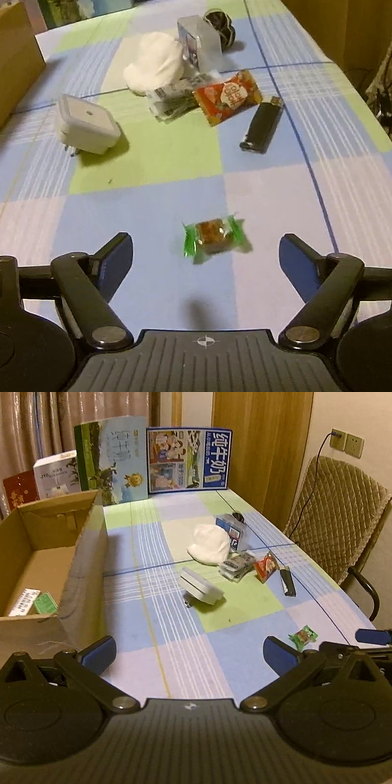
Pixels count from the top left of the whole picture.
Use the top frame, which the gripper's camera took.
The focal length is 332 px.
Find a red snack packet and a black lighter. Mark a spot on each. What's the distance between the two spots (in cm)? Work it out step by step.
Red snack packet: at (228, 96), depth ≈ 33.5 cm
Black lighter: at (262, 126), depth ≈ 31.2 cm
Difference across the image ≈ 4.5 cm
Depth difference = 33.5 - 31.2 = 2.3 cm
Straight-line distance = sqrt(difference across the image^2 + depth difference^2) = sqrt(4.5^2 + 2.3^2) = 5.1 cm
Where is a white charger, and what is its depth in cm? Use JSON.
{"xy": [87, 124], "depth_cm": 29.3}
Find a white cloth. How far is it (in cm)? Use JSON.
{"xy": [158, 63], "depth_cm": 38.5}
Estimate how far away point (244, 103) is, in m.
0.348
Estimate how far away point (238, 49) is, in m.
0.449
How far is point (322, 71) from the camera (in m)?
0.384
